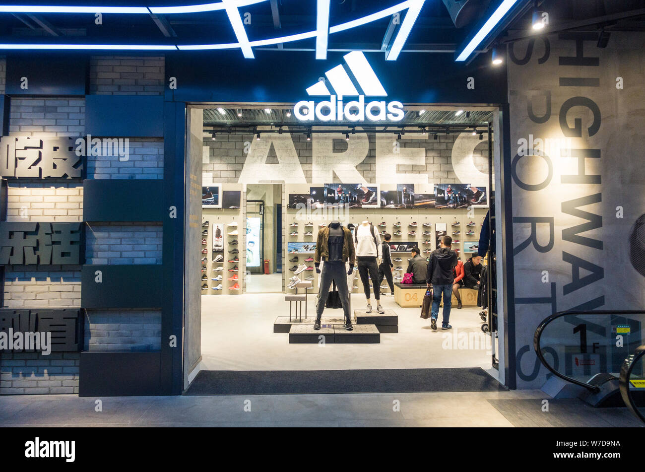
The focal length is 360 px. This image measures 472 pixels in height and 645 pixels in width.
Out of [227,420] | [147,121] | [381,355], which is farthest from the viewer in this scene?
[381,355]

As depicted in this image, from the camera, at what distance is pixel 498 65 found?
399 cm

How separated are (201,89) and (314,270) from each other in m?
7.46

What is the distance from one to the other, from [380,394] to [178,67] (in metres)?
4.02

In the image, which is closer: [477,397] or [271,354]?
[477,397]

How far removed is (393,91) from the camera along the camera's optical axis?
4.00 meters

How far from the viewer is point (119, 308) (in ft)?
12.4

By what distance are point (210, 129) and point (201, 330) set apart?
6266 mm

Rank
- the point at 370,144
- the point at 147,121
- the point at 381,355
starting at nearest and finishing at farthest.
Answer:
the point at 147,121 < the point at 381,355 < the point at 370,144

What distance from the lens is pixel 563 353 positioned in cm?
395

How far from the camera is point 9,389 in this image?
3.77 m

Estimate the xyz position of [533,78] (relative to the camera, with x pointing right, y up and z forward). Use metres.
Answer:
(2.32, 1.73, 4.00)

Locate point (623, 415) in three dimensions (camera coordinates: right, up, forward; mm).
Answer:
(2706, -1615, 3268)

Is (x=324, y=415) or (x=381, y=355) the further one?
(x=381, y=355)

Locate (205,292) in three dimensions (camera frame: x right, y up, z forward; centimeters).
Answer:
(-348, -166, 1077)

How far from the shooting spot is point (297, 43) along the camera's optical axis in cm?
390

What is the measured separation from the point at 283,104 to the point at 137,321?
2.80 meters

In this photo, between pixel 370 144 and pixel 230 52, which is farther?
pixel 370 144

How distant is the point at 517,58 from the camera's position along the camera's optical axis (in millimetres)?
4000

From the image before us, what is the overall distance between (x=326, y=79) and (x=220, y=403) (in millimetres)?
3529

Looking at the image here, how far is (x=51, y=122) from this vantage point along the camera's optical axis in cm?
388

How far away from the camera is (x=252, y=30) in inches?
141
